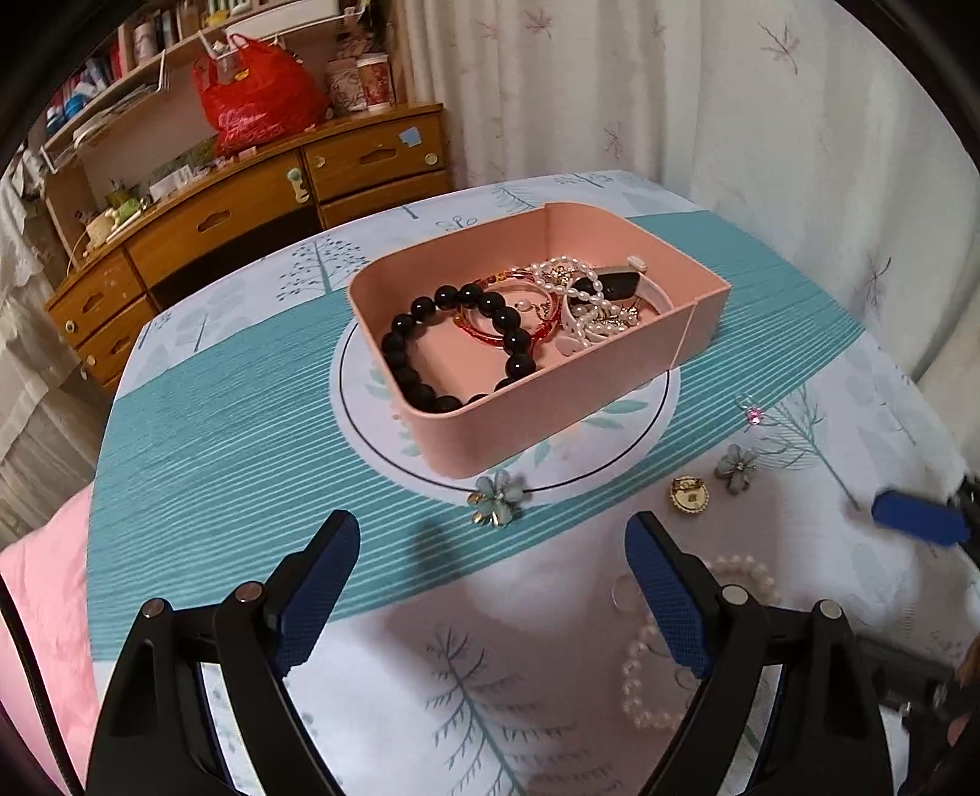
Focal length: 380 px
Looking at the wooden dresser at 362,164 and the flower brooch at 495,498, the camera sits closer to the flower brooch.
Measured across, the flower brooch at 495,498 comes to 18 millimeters.
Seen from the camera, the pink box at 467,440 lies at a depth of 140 millimeters.
